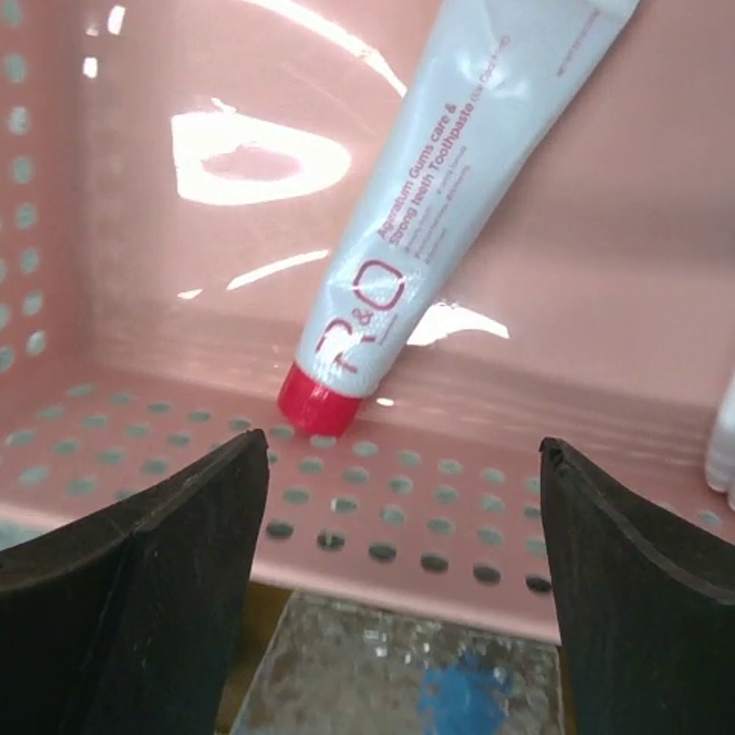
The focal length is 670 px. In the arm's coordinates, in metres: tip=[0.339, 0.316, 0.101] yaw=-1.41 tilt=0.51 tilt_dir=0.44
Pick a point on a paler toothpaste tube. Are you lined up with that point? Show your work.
Paler toothpaste tube: at (515, 52)
Where the gripper would land: (450, 325)
Offset right in the picture ≈ 0.020 m
Offset up in the picture ≈ 0.085 m
Picture right, in the arm's axes = (cos(yaw), sin(yaw)) = (cos(-1.41), sin(-1.41)) = (0.160, -0.987)
Picture up, in the arm's axes = (-sin(yaw), cos(yaw)) = (0.987, 0.160)
Move = offset right × picture right + offset up × picture up = 0.020 × (0.160, -0.987) + 0.085 × (0.987, 0.160) = (0.087, -0.006) m
Target = tip + move = (0.339, 0.316) + (0.087, -0.006) = (0.426, 0.310) m
Length of the move = √(0.087² + (-0.006)²) = 0.087 m
Lined up (within 0.02 m)? 0.087 ≥ 0.02, so no
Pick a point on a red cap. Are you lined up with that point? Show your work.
Red cap: at (320, 412)
Where the gripper would land: (450, 325)
Offset right in the picture ≈ -0.039 m
Offset up in the picture ≈ -0.023 m
Picture right, in the arm's axes = (cos(yaw), sin(yaw)) = (cos(-1.41), sin(-1.41)) = (0.160, -0.987)
Picture up, in the arm's axes = (-sin(yaw), cos(yaw)) = (0.987, 0.160)
Move = offset right × picture right + offset up × picture up = -0.039 × (0.160, -0.987) + (-0.023) × (0.987, 0.160) = (-0.029, 0.035) m
Target = tip + move = (0.339, 0.316) + (-0.029, 0.035) = (0.310, 0.351) m
Length of the move = √((-0.029)² + 0.035²) = 0.045 m
Lined up (within 0.02 m)? 0.045 ≥ 0.02, so no
